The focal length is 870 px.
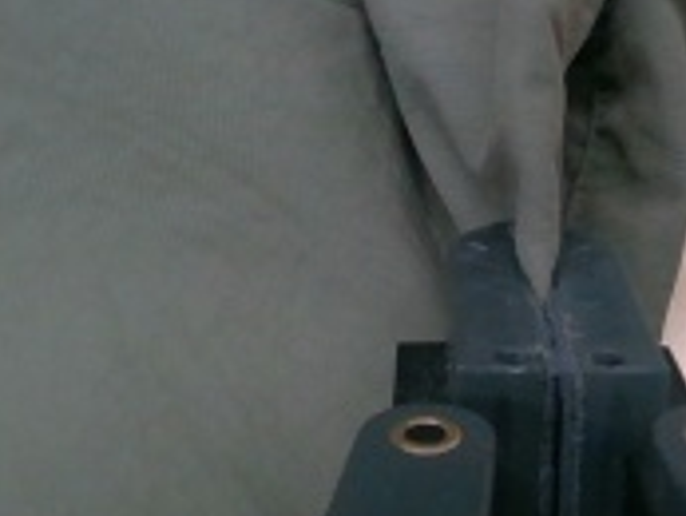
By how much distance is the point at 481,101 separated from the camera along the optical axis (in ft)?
0.323

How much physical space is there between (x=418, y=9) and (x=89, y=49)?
0.054 metres

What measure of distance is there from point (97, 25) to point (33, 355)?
53mm

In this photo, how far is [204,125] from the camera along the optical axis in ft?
0.402

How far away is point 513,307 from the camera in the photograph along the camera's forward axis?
8.3 cm

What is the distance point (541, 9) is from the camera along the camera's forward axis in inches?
3.72

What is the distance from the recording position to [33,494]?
4.01 inches

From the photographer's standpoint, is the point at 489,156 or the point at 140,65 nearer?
the point at 489,156

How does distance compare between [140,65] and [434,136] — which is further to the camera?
[140,65]

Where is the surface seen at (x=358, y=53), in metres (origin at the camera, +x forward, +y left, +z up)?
(0.124, -0.003, 0.029)

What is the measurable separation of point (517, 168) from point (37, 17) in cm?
8.6

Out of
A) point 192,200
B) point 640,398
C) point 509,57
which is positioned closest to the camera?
point 640,398

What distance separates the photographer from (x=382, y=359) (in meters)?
0.101

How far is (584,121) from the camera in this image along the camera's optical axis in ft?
0.344

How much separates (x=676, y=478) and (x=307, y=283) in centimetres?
5.5

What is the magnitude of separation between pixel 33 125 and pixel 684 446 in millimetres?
103

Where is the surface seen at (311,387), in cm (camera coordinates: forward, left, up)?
(10.1, 0.3, -1.5)

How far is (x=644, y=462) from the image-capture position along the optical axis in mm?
69

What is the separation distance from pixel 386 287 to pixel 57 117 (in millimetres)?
58

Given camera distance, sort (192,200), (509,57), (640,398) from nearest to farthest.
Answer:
(640,398)
(509,57)
(192,200)

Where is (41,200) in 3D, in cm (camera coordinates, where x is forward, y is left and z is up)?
(12.4, 4.1, 0.8)

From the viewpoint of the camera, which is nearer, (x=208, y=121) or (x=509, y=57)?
(x=509, y=57)

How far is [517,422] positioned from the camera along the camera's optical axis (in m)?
0.076
